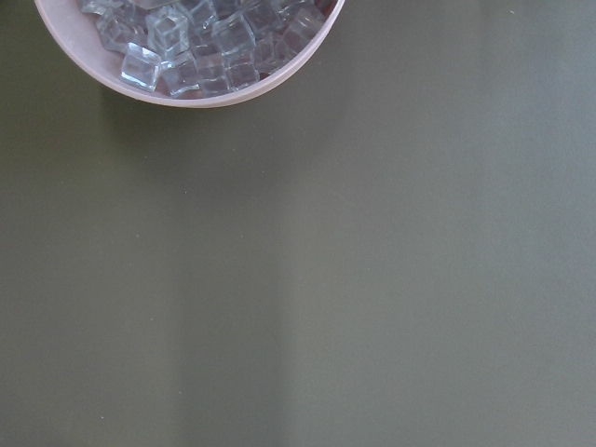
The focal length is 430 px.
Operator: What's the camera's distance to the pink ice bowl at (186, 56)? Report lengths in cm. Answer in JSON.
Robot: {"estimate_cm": 28.6}
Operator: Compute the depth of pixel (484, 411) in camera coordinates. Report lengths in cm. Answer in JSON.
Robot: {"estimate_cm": 33.2}
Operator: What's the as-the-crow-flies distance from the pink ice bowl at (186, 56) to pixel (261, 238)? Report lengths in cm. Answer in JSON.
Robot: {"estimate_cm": 14.3}
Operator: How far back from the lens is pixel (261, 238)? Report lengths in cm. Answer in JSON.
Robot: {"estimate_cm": 34.2}
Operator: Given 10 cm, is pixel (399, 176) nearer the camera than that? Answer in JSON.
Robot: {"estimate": false}
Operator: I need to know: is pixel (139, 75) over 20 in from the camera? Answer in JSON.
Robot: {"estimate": false}
